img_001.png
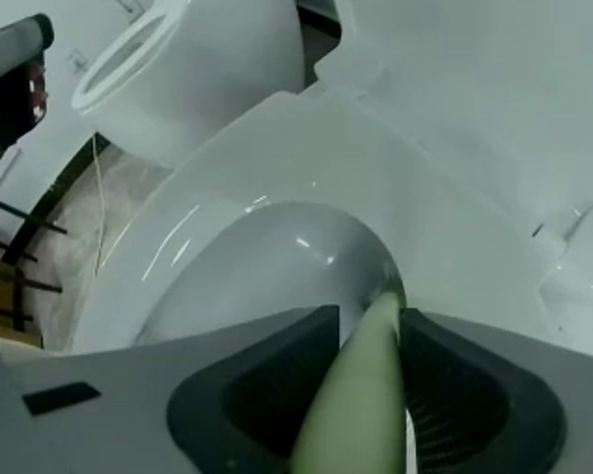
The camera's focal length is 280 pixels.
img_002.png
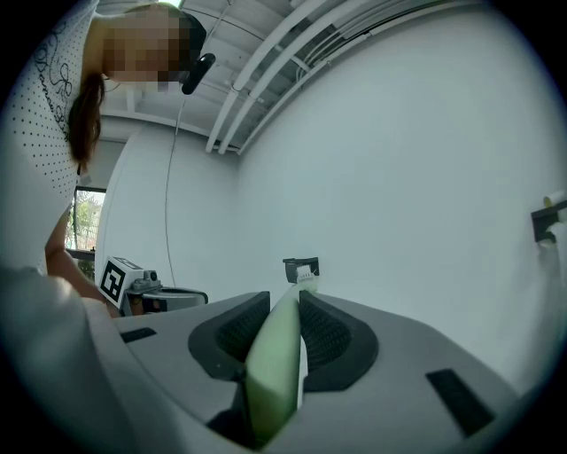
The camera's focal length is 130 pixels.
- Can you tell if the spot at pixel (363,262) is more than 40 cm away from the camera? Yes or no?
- yes
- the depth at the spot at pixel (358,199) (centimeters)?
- ~55 cm
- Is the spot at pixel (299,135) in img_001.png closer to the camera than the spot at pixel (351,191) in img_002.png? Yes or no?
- yes
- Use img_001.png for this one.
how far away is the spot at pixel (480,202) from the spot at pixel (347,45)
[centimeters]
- ~20 cm
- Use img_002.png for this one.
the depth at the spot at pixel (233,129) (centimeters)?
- ~123 cm
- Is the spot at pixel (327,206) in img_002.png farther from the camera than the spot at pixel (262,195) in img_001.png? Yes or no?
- yes
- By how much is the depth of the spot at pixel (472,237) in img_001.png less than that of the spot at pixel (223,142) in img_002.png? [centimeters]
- 123 cm
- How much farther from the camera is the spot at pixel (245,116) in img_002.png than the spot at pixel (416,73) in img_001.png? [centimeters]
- 120 cm
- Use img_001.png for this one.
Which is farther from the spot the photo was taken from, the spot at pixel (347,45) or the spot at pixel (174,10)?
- the spot at pixel (174,10)
